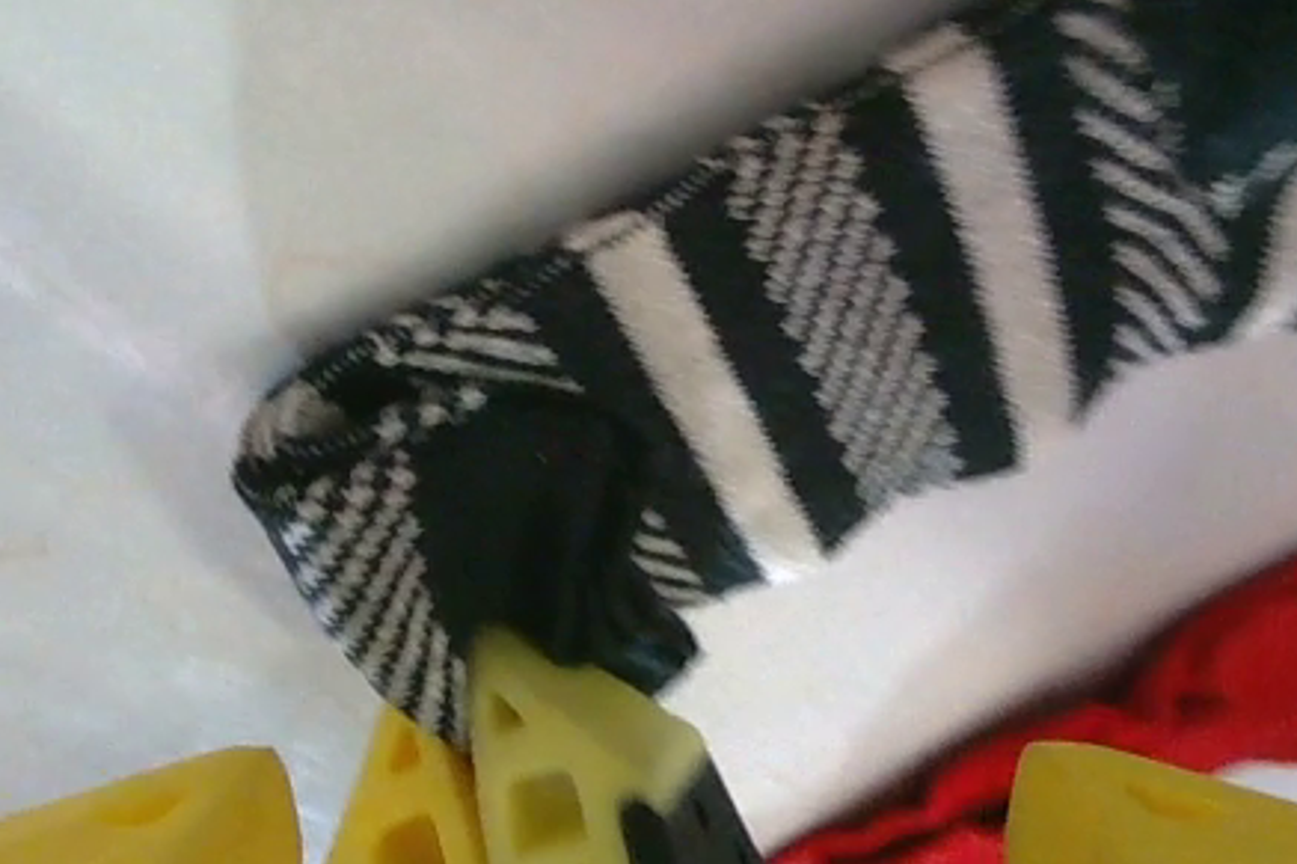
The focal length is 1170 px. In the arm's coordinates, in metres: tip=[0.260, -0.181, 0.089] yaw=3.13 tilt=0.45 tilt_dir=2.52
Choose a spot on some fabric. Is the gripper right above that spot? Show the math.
Fabric: at (1265, 102)
Going straight down, the gripper lands at: (437, 318)
Error right in the picture ≈ 0.109 m
Error up in the picture ≈ 0.015 m
Picture right, in the arm's axes = (cos(yaw), sin(yaw)) = (cos(3.13), sin(3.13)) = (-1.000, 0.012)
Picture up, in the arm's axes = (-sin(yaw), cos(yaw)) = (-0.012, -1.000)
Move = error right · picture right + error up · picture up = 0.109 · (-1.000, 0.012) + 0.015 · (-0.012, -1.000) = (-0.109, -0.014) m
New position = tip + move = (0.260, -0.181) + (-0.109, -0.014) = (0.151, -0.195) m
Distance to move = √((-0.109)² + (-0.014)²) = 0.110 m
Lined up (within 0.02 m)? 0.110 ≥ 0.02, so no
